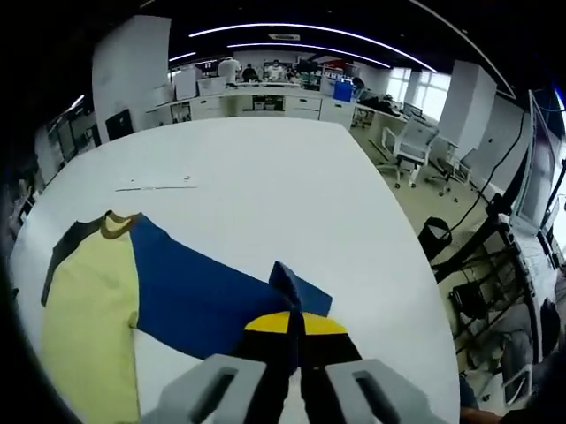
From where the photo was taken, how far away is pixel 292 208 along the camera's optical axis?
0.331 metres

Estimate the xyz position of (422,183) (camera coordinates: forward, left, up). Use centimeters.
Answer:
(218.4, -189.4, 62.6)

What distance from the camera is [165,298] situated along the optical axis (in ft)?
0.604

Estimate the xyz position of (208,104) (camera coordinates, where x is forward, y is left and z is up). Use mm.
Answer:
(1648, 964, 1400)

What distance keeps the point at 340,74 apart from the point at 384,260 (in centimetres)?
582.8

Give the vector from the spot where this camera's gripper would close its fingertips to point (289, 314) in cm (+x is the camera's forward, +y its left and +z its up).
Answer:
(-2.4, 1.3, 0.2)

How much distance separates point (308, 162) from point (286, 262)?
30.9cm

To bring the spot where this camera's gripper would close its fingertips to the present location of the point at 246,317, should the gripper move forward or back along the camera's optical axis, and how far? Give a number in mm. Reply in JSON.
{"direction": "forward", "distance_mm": 58}

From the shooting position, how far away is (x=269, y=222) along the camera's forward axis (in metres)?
0.303

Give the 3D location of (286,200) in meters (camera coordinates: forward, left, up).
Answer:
(0.345, 0.010, 0.047)

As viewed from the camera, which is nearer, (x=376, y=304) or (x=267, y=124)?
(x=376, y=304)

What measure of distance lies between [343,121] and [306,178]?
1.941m

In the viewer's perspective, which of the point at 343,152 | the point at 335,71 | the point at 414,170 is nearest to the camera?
the point at 343,152

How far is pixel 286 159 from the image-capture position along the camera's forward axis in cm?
46.7

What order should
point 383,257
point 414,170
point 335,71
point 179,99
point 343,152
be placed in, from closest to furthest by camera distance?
1. point 383,257
2. point 343,152
3. point 179,99
4. point 414,170
5. point 335,71

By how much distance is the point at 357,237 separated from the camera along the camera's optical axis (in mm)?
295

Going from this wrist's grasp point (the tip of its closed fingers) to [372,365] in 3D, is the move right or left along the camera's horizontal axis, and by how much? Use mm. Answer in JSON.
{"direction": "right", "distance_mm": 21}

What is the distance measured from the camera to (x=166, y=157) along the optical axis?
459mm

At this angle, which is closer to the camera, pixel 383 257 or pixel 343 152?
pixel 383 257

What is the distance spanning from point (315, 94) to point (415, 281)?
249.9 cm

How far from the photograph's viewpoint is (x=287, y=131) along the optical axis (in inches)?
25.23

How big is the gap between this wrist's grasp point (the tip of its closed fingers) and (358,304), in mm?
122

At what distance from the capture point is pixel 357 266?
0.255m

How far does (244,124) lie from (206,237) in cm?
60.4

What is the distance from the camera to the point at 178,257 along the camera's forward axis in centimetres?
23.0

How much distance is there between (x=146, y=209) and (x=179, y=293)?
22.4 cm

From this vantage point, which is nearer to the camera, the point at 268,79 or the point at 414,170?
the point at 414,170
